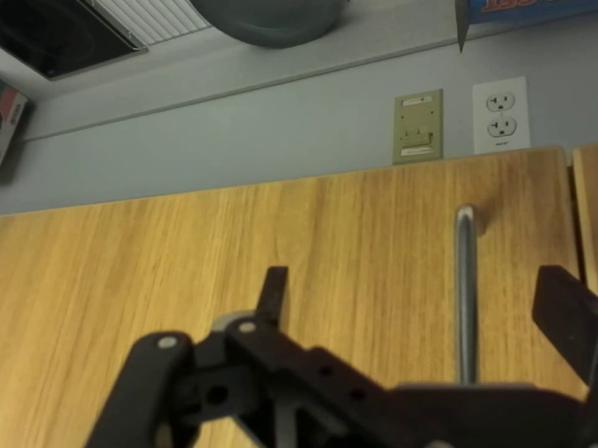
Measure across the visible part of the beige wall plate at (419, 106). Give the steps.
Real span ≈ 7.0 cm
Opposite edges: (393, 126), (441, 126)
Apparent span = 441 - 393 = 48 px
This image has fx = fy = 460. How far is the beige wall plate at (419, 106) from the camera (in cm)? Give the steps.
Depth = focal length · real span / apparent span = 460 · 7.0 / 48 = 67.1 cm
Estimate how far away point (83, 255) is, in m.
0.32
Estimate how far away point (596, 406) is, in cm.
8.0
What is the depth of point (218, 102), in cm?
89.0
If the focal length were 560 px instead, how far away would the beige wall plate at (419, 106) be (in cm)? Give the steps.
Depth = focal length · real span / apparent span = 560 · 7.0 / 48 = 81.7 cm
